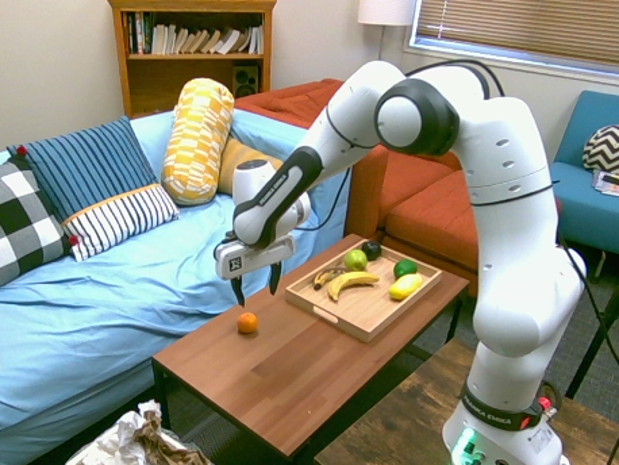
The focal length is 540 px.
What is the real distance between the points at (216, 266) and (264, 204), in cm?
26.3
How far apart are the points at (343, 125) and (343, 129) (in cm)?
0.7
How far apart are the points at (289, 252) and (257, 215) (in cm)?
28.1
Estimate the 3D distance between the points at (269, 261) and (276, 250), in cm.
3.0
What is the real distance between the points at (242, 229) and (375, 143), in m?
0.29
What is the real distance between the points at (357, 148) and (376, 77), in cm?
11.6
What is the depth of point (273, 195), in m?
0.97
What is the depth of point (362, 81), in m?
0.82
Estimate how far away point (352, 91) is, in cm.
83.9
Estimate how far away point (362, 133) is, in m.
0.86
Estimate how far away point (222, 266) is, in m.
1.19
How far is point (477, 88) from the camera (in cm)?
76.3
